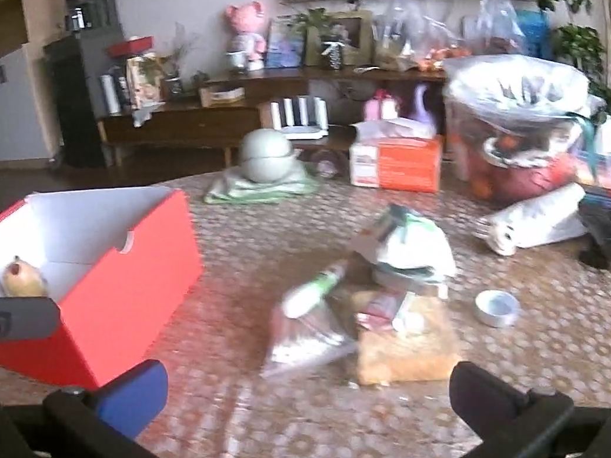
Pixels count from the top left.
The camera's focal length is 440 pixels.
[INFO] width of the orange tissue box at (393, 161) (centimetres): 7.8
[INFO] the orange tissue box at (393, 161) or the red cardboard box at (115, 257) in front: red cardboard box
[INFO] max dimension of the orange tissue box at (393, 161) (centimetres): 13.7
